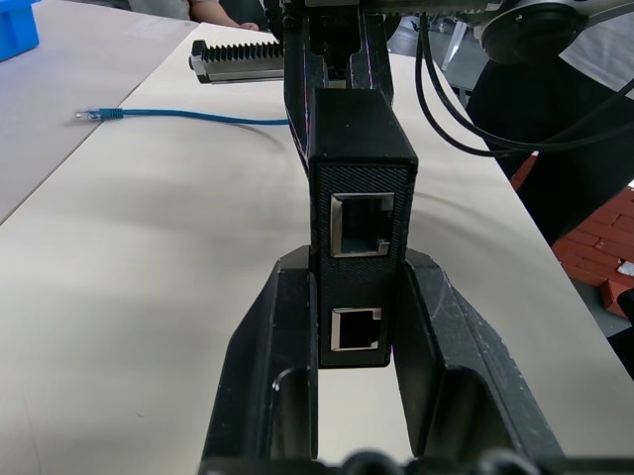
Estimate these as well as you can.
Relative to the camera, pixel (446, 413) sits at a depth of 0.064 m.
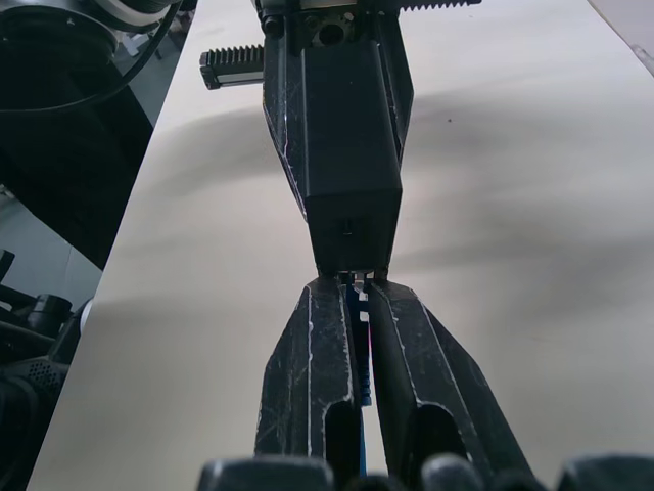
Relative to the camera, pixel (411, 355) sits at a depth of 0.065 m.
